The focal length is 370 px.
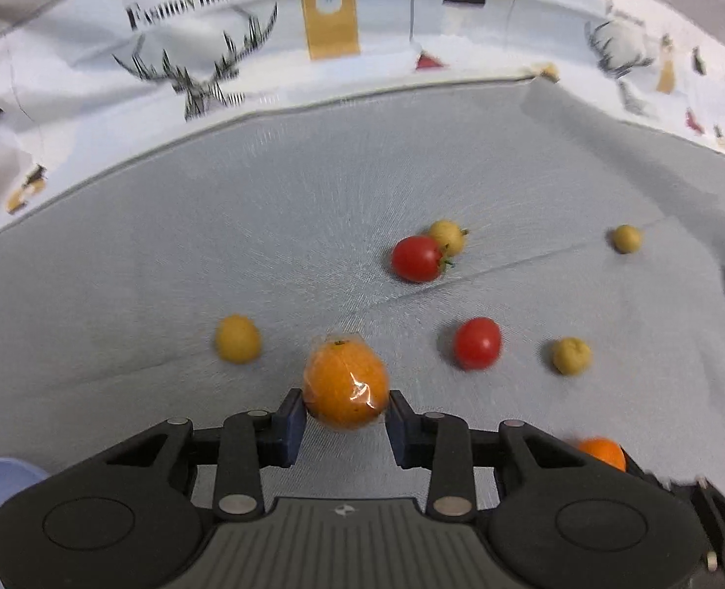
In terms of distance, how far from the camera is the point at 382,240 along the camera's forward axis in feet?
0.813

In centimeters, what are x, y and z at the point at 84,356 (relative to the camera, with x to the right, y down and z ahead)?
(-18.8, 4.0, 19.3)

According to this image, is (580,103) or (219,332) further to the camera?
(580,103)

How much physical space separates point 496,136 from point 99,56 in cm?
43.5

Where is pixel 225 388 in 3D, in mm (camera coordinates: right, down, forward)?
(-78, 54, 194)

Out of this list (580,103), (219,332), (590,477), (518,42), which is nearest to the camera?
(590,477)

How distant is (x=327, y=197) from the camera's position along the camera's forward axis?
0.263 metres

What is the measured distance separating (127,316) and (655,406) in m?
0.381

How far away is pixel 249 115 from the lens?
0.302m

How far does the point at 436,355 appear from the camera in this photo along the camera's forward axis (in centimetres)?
21.1

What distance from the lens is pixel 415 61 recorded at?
0.357 metres

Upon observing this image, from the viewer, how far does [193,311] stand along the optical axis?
21.5 cm

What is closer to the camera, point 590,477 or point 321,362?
point 590,477

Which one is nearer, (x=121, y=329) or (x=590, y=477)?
(x=590, y=477)

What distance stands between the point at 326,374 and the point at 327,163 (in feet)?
0.657

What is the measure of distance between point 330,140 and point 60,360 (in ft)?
0.903

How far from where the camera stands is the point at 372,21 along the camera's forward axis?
34.0 cm

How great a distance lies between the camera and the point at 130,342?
0.202 meters

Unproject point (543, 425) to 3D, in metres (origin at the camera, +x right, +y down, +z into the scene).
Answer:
(0.110, 0.078, 0.191)

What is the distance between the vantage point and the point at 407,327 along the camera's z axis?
0.218 metres

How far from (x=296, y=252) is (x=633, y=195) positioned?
34.3 centimetres

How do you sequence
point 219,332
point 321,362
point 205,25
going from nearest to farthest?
1. point 321,362
2. point 219,332
3. point 205,25

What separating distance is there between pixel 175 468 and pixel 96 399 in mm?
172
